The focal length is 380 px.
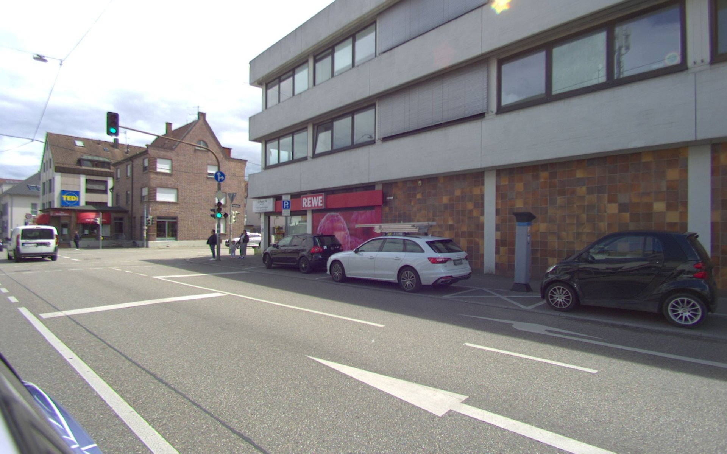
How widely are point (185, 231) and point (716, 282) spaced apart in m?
42.3

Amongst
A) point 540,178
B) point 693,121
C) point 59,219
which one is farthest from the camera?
point 59,219

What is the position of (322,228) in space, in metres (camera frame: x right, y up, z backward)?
(-1.84, -0.12, -19.56)

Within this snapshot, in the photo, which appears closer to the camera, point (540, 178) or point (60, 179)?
point (540, 178)

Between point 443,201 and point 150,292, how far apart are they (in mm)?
9781

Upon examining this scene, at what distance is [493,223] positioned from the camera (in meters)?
12.5

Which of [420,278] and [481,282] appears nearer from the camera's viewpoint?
[420,278]

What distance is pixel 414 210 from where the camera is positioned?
15.0 meters

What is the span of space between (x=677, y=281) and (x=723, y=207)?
403 cm

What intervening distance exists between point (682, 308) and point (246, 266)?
1496 centimetres

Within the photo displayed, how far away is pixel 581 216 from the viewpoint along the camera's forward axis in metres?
10.6

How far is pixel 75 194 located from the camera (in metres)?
51.5

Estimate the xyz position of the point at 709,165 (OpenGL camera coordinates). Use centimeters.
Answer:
(804, 134, -863)

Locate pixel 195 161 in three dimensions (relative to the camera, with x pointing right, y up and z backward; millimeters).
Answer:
(-17789, 6813, -41420)

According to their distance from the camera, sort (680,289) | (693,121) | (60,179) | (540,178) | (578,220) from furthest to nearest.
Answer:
(60,179) → (540,178) → (578,220) → (693,121) → (680,289)

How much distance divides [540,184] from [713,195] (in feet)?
12.6

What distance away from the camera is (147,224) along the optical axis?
36814 mm

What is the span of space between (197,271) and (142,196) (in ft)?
97.9

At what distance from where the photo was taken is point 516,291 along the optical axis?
364 inches

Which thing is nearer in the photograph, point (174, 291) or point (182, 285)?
point (174, 291)

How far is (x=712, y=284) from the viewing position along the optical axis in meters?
5.84

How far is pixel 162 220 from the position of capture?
39.0 m

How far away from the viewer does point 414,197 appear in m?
15.0
